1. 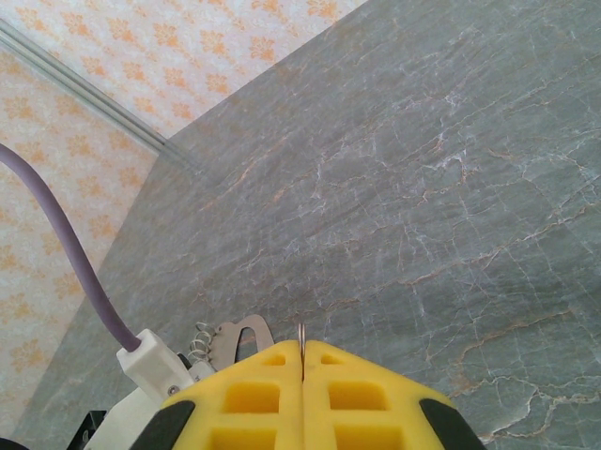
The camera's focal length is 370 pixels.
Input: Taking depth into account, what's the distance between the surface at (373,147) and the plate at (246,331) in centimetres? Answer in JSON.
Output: {"result_cm": 21.3}
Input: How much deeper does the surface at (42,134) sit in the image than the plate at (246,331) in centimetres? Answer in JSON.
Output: {"result_cm": 42.8}
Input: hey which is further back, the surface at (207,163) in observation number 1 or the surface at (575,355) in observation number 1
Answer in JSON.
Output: {"result": "surface at (207,163) in observation number 1"}
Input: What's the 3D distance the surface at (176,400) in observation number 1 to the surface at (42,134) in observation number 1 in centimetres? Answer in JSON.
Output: {"result_cm": 91.0}
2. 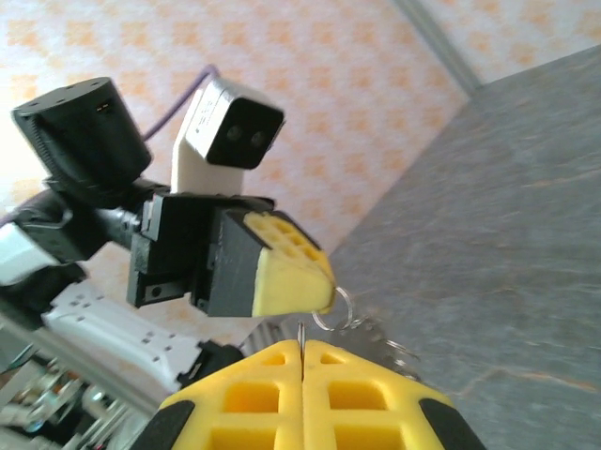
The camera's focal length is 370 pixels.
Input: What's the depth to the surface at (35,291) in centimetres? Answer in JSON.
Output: {"result_cm": 44.3}
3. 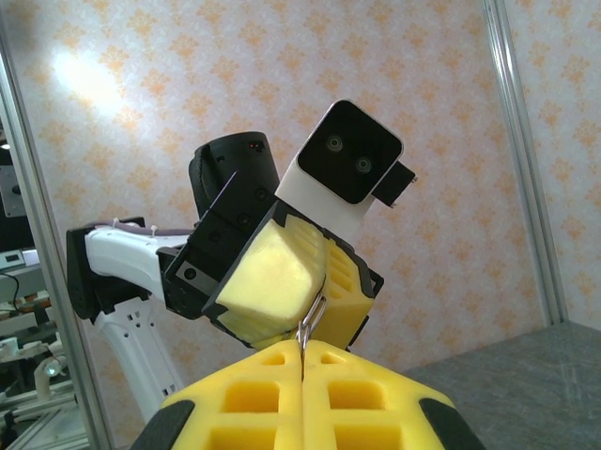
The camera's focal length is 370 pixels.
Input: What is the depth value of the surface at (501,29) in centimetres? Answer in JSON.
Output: {"result_cm": 81.4}
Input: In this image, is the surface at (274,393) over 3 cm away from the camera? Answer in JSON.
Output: {"result": true}
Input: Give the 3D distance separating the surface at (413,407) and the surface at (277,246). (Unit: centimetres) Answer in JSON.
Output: {"result_cm": 7.1}
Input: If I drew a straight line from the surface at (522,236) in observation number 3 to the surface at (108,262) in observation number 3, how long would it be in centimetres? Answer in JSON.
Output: {"result_cm": 85.4}
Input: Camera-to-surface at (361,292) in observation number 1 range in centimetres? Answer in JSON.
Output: {"result_cm": 27.8}
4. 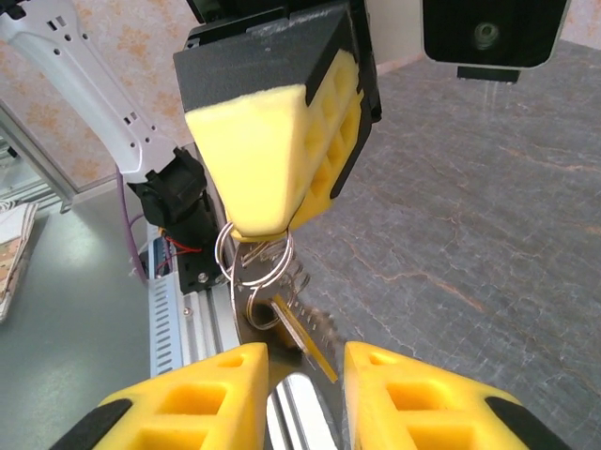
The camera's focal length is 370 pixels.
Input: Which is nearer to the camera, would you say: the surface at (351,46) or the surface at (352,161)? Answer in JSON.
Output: {"result": "surface at (351,46)"}
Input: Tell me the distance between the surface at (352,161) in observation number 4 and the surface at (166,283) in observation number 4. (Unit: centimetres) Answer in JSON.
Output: {"result_cm": 44.9}
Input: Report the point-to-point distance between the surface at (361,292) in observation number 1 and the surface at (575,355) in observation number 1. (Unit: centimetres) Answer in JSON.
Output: {"result_cm": 13.6}
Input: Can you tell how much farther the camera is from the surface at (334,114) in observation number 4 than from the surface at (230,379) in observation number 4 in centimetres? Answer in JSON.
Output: {"result_cm": 4.2}
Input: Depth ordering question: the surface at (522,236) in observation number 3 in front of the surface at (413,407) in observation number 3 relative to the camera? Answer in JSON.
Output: {"result": false}
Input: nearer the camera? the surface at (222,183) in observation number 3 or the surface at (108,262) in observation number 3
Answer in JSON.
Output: {"result": "surface at (222,183) in observation number 3"}
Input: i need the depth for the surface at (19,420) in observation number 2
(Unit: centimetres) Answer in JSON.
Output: {"result_cm": 104.3}
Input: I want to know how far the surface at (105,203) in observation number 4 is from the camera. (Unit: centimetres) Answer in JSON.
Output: {"result_cm": 70.8}
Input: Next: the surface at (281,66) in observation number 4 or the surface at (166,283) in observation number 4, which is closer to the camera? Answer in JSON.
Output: {"result": "surface at (281,66) in observation number 4"}
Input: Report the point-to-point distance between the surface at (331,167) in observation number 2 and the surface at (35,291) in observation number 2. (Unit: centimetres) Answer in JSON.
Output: {"result_cm": 57.9}
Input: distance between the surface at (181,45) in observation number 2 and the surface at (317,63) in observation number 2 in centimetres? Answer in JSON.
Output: {"result_cm": 27.7}
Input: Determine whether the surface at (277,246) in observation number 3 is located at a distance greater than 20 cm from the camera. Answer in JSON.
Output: {"result": false}
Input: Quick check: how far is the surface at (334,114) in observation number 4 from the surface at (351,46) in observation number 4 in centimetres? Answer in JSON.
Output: {"result_cm": 2.1}
